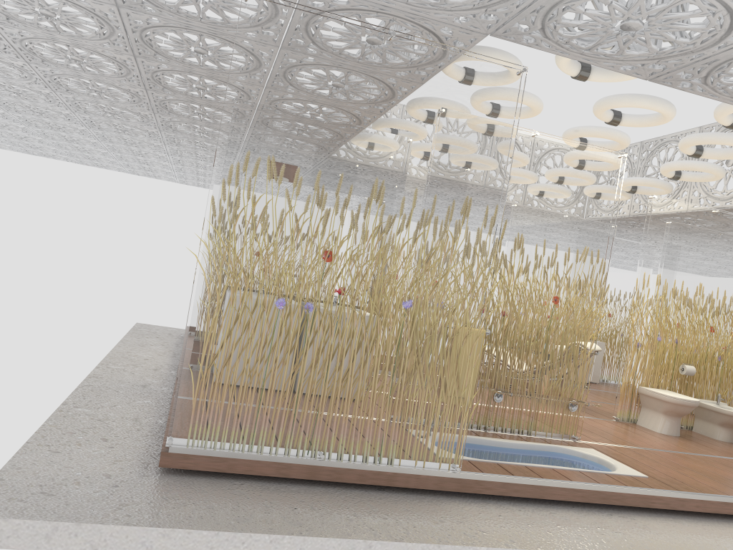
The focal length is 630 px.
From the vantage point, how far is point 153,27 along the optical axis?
5.01 m

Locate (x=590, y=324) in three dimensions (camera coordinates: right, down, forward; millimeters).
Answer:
(1989, 441, 5627)

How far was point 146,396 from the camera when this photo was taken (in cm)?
535

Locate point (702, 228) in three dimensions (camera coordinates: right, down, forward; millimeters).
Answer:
(3910, -546, 7386)

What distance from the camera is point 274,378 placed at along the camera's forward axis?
3.68 meters

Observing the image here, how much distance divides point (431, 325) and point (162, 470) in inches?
70.6

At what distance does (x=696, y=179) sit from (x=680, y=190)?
130cm

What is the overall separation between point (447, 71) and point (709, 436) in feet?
18.5

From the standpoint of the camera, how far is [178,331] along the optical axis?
9928mm

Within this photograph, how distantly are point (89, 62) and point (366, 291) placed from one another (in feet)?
14.3

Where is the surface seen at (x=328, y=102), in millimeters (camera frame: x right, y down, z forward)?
(-220, -1010, 3711)

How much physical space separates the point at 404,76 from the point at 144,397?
3.39 m

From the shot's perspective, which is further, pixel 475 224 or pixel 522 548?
pixel 475 224

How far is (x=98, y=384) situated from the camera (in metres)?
5.47

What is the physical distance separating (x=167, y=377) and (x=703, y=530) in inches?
186

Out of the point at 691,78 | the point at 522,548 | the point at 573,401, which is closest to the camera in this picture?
the point at 522,548

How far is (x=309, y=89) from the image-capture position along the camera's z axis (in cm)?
368

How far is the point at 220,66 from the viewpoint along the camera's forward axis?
226 inches

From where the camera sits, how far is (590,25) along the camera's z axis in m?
3.73

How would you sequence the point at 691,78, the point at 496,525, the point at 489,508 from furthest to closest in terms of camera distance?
1. the point at 691,78
2. the point at 489,508
3. the point at 496,525

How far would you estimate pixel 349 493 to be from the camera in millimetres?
3801

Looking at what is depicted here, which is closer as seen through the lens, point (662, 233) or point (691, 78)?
point (691, 78)

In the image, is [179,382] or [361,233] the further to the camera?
[361,233]
